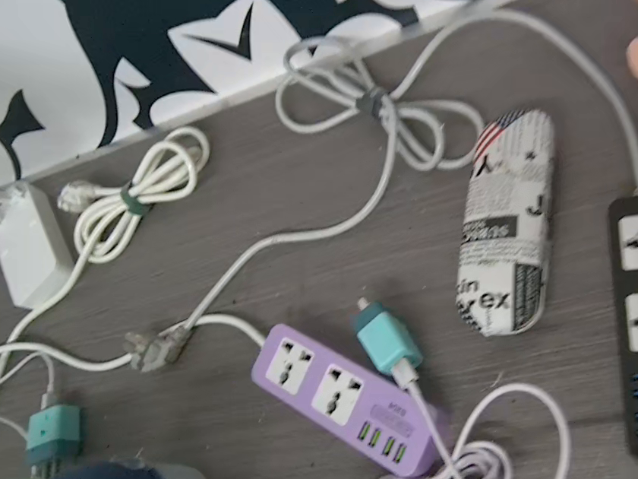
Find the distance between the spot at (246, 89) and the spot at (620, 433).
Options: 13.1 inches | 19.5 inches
19.5 inches
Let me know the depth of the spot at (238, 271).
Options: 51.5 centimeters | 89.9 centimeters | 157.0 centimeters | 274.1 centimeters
51.5 centimeters
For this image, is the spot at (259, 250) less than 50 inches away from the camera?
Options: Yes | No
Yes
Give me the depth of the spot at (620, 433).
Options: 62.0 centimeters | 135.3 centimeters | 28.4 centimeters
28.4 centimeters
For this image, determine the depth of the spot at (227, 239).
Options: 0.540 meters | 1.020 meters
0.540 meters
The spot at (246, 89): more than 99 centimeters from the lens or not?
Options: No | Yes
No
